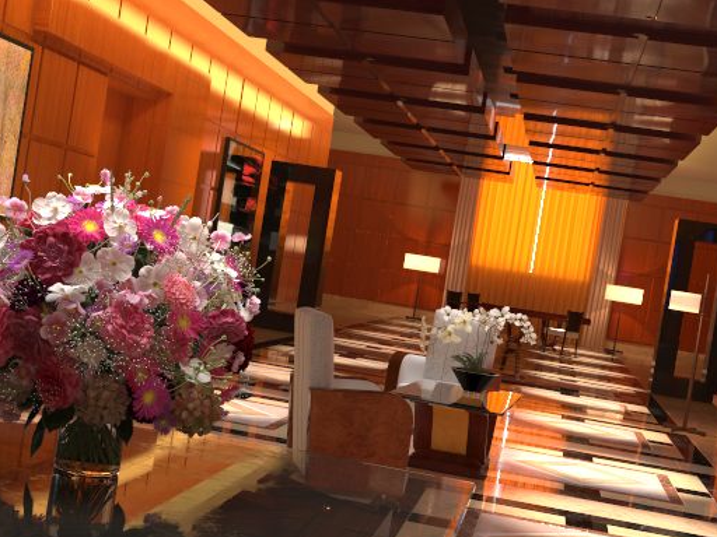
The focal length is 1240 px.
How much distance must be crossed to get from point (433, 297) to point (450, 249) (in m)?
1.21

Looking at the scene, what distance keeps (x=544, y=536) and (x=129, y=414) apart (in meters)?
4.33

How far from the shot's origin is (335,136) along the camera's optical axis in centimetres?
3009

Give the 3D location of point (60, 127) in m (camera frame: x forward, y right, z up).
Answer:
(11.15, -2.68, 1.27)

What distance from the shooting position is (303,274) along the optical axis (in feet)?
60.1

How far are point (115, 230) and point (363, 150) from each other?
2767 cm

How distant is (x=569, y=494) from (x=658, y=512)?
0.56m

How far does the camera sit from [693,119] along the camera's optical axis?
13.4m

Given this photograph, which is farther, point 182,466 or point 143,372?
point 182,466

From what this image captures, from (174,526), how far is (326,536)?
31 cm

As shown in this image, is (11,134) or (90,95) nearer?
(11,134)

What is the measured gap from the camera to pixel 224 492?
8.76ft

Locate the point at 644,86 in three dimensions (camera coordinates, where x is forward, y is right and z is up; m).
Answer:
(11.73, 2.69, 1.71)

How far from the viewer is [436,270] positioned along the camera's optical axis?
94.2 ft

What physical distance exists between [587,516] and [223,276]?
16.1ft

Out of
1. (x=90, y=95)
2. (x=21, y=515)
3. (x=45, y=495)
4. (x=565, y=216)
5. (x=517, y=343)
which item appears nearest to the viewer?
(x=21, y=515)

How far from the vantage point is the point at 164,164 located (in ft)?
44.9

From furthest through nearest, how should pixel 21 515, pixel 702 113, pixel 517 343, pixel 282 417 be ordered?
1. pixel 517 343
2. pixel 702 113
3. pixel 282 417
4. pixel 21 515

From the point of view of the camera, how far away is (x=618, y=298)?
1096 inches

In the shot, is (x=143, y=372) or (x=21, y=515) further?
(x=143, y=372)

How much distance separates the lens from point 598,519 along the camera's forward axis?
23.5 ft

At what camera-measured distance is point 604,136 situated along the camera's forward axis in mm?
15950

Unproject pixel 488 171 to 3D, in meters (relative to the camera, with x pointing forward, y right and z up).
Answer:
(24.23, 2.52, 1.89)
